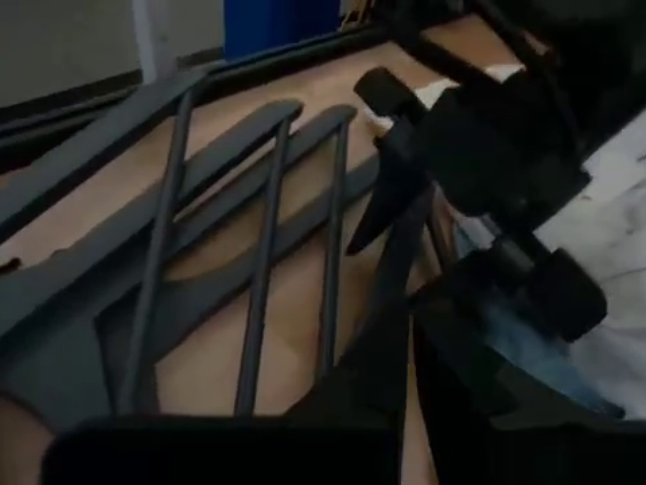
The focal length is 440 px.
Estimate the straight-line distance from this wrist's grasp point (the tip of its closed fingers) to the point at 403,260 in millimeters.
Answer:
183

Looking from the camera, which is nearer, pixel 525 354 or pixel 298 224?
pixel 525 354

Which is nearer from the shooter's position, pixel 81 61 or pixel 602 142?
pixel 602 142

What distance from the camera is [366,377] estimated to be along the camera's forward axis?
0.066 m

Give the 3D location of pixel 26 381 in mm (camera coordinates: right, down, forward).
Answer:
(-136, 64, 213)

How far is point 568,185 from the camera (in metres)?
0.199

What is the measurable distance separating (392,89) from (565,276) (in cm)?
14.3

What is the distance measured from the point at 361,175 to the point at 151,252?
16.8 cm

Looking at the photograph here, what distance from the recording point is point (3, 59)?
1512 millimetres

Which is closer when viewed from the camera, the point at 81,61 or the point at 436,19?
the point at 436,19

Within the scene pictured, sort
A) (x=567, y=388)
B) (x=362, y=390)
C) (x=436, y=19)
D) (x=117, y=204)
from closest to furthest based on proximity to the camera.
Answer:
(x=362, y=390) < (x=567, y=388) < (x=117, y=204) < (x=436, y=19)

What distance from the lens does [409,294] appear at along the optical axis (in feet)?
0.939

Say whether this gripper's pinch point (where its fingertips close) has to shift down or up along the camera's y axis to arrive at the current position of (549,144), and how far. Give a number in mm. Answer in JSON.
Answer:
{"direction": "up", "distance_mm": 67}

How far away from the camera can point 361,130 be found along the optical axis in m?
0.398

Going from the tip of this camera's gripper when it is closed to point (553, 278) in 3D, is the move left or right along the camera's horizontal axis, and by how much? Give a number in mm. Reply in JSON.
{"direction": "right", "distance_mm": 95}

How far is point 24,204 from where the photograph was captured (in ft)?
0.758

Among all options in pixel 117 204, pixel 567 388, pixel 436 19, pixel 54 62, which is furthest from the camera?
pixel 54 62

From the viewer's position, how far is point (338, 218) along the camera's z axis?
12.25 inches

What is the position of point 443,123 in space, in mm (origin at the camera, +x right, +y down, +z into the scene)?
(55, -54, 195)

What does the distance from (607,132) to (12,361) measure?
0.311 m

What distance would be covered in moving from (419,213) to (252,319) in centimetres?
14.0

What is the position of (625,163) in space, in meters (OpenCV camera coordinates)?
(0.281, -0.073, 0.378)

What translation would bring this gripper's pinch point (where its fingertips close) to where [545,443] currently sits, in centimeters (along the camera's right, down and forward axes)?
(0.0, -0.1, -6.8)

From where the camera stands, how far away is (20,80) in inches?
57.97

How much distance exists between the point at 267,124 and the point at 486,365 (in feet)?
0.936

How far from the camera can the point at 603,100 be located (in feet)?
0.636

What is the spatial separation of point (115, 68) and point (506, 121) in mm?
1708
